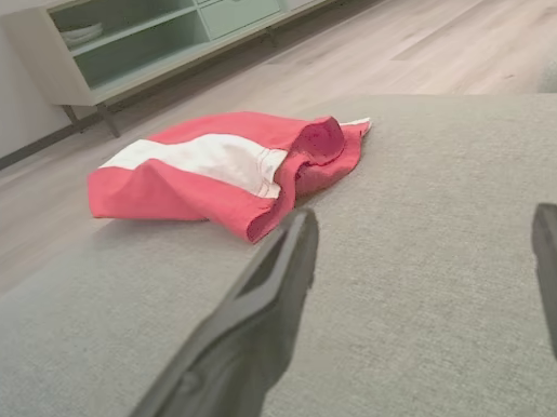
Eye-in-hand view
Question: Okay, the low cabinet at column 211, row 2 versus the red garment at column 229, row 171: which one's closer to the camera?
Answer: the red garment

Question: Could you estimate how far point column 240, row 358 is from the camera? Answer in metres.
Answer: 0.080 metres

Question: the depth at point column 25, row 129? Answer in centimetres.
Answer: 230.7 centimetres

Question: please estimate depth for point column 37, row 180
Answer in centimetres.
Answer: 204.0 centimetres

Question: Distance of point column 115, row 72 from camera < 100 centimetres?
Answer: no

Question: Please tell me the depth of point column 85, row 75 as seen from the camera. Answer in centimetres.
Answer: 218.9 centimetres

